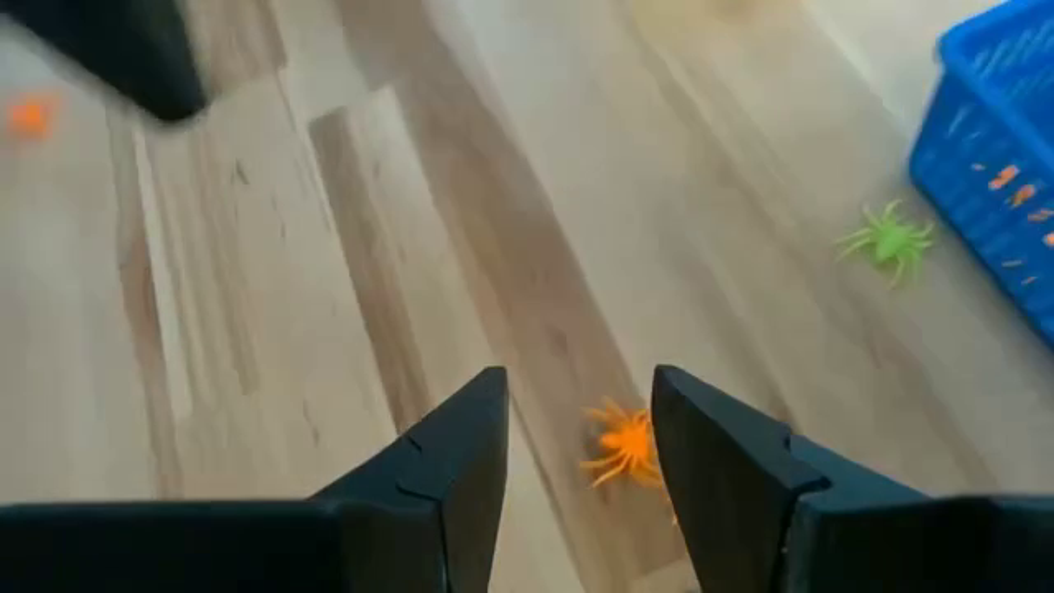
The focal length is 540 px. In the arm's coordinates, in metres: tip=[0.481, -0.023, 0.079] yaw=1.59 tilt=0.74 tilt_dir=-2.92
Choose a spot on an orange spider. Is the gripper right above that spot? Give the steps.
Orange spider: pixel (626, 445)
Going straight down, the gripper lands at: (610, 434)
Error right in the image ≈ 0.006 m
Error up in the image ≈ -0.004 m
Image right, in the arm's axes = (cos(yaw), sin(yaw)) = (cos(1.59), sin(1.59)) = (-0.019, 1.000)
Image up, in the arm's axes = (-sin(yaw), cos(yaw)) = (-1.000, -0.019)
Move = error right × image right + error up × image up = 0.006 × (-0.019, 1.000) + (-0.004) × (-1.000, -0.019) = (0.004, 0.006) m
Target = tip + move = (0.481, -0.023) + (0.004, 0.006) = (0.485, -0.017) m
Distance to move = √(0.004² + 0.006²) = 0.007 m
Lined up (within 0.02 m)? 0.007 < 0.02, so yes
